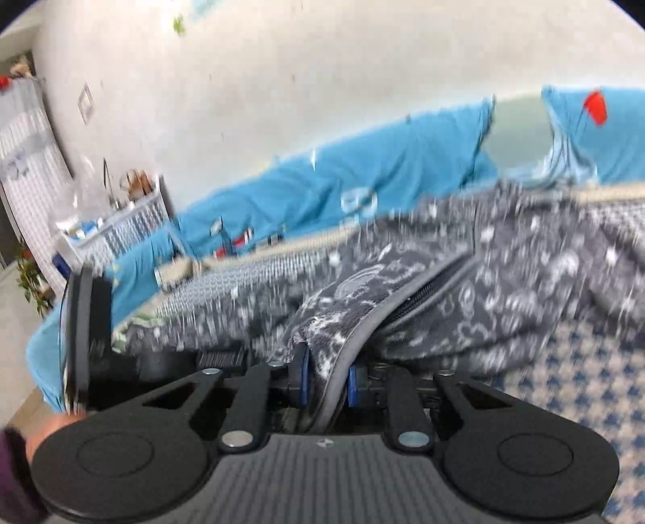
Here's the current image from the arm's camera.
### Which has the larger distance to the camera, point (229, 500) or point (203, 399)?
Point (203, 399) is more distant.

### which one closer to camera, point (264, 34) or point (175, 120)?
Point (264, 34) is closest.

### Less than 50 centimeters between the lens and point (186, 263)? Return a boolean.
false

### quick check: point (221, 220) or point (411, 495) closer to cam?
Point (411, 495) is nearer.

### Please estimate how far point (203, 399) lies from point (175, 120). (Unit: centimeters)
Just about 92.2 centimeters.

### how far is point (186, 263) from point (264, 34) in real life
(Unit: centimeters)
They're about 62.5 centimeters apart.

